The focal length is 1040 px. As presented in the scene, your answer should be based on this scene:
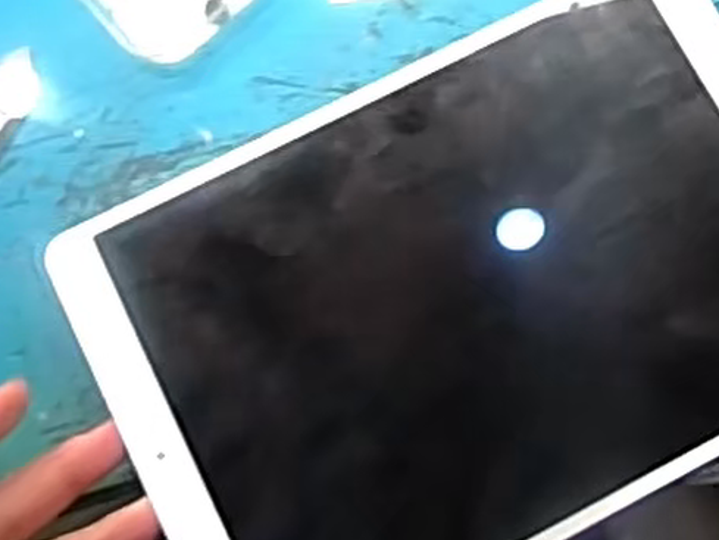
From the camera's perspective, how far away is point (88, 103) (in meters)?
0.41

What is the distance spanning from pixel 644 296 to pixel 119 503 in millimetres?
185

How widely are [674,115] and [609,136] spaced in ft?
0.08

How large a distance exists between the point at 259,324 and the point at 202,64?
0.11 m

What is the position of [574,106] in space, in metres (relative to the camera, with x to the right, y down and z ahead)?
(0.076, -0.058, 0.366)

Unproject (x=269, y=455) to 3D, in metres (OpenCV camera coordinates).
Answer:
(-0.029, 0.062, 0.353)

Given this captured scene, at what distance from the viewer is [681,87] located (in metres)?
0.36

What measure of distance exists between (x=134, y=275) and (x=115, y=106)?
0.239ft

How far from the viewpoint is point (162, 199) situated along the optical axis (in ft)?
1.27

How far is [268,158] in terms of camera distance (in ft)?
1.25

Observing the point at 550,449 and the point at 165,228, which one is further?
the point at 165,228

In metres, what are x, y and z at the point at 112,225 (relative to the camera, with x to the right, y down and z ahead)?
(-0.084, -0.015, 0.386)

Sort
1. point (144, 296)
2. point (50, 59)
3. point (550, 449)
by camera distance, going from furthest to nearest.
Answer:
point (50, 59), point (144, 296), point (550, 449)

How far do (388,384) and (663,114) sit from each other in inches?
5.30

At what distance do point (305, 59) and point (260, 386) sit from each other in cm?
12.5

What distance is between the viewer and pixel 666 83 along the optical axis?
1.180 feet

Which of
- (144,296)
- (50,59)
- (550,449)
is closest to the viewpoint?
(550,449)

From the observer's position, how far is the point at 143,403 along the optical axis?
1.197 ft

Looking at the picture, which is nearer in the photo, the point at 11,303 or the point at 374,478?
the point at 374,478

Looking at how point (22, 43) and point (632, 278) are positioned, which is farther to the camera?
point (22, 43)

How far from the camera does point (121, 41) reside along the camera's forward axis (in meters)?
0.42

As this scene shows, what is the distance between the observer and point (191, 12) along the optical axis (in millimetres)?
412

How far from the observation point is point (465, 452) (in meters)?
0.34
